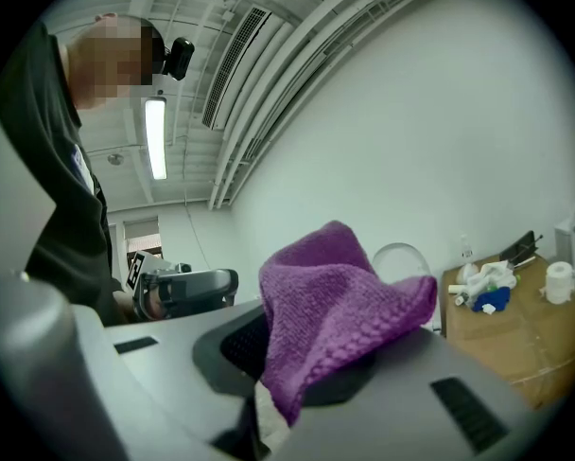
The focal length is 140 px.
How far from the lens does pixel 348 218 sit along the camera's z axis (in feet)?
3.59

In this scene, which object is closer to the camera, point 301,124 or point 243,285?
point 301,124

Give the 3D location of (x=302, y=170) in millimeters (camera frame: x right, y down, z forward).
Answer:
(147, -594, 1354)

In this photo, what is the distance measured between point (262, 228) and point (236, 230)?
1.01 meters

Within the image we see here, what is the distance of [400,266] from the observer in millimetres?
675

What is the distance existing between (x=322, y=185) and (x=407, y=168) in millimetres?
684

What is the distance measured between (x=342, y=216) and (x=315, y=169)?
0.49 metres

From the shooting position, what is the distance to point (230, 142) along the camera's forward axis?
1383 mm

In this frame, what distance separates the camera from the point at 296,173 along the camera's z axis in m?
1.42

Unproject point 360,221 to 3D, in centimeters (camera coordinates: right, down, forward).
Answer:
(56.1, -6.4, 102.3)

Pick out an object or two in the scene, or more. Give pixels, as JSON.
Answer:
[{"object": "purple cloth", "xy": [336, 294]}]

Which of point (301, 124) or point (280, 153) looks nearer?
point (301, 124)

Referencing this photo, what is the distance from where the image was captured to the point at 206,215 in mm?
2626

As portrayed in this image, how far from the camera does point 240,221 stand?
2.64m

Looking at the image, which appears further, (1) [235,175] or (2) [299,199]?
(1) [235,175]

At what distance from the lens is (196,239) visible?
2.39 m

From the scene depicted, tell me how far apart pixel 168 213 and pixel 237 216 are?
4.468 feet

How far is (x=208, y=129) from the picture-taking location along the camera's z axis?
1.41m
